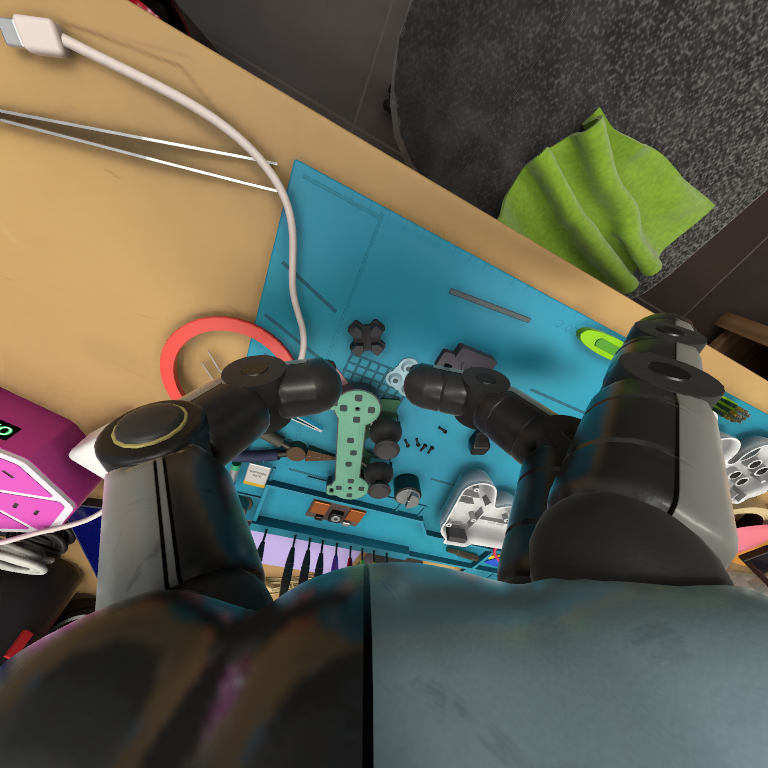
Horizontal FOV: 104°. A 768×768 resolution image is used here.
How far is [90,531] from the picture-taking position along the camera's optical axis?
0.941ft

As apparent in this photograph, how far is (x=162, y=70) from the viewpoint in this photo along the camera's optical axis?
0.12m

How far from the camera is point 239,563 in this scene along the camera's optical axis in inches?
2.56

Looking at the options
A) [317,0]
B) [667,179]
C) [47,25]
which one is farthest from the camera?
[317,0]

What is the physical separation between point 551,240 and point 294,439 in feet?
1.44

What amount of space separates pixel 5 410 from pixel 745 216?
1.52 metres

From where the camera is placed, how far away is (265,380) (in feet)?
0.39

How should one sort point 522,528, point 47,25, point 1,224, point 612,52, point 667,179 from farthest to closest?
point 667,179 > point 612,52 > point 1,224 > point 47,25 > point 522,528

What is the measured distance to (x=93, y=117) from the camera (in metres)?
0.13

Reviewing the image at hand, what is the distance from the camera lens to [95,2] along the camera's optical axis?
0.367ft

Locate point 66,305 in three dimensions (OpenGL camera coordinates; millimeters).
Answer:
(-186, 46, -174)

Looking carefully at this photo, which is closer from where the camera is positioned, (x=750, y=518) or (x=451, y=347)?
(x=451, y=347)

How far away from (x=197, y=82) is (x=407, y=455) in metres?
0.25

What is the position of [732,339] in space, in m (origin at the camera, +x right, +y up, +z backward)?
(1.191, 0.152, -1.016)

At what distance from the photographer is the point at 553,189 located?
1.193ft

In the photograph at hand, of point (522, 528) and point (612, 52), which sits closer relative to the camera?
point (522, 528)

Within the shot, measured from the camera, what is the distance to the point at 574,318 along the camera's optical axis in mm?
188

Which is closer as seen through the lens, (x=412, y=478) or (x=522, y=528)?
(x=522, y=528)

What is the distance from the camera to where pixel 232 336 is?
0.19 meters

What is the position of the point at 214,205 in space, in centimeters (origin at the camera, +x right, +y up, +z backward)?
(-8.5, 9.0, -14.9)

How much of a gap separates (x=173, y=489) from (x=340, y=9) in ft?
3.11

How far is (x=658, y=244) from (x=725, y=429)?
0.32m

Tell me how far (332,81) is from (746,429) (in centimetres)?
92.1
